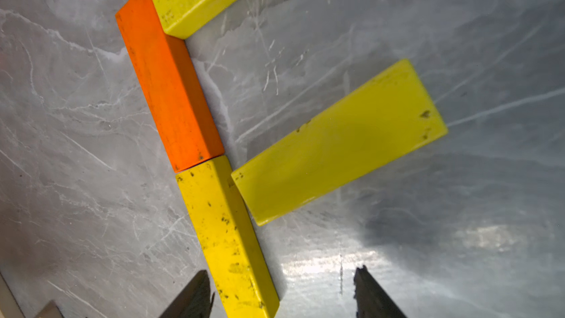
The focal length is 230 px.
Input: Would lining up on the skewed yellow block seen at 338,142 mean heading right? Answer yes or no.
Output: Yes.
Input: How much does the wrist need to advance for the fingertips to be even with the skewed yellow block seen at 338,142? (in inches)
Output: About 0.9 in.
Input: Gripper-frame vertical error to the skewed yellow block seen at 338,142? (in inches)
Output: Up by 2.0 in.
